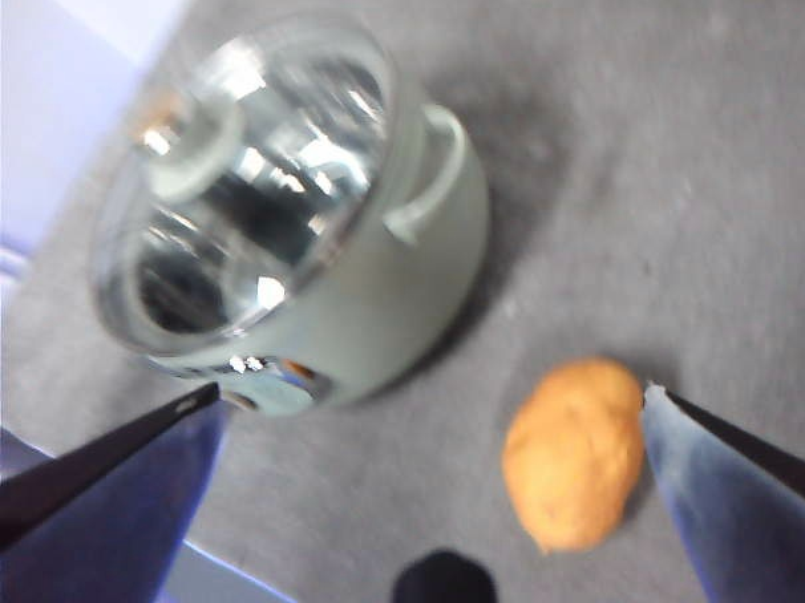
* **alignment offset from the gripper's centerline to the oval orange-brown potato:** Right 6.6 cm; down 10.0 cm.
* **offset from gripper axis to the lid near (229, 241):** Left 16.2 cm; down 6.8 cm.
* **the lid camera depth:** 47.3 cm.
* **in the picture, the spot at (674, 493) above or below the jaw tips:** Below.
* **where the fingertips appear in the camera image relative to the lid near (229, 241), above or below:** Below.
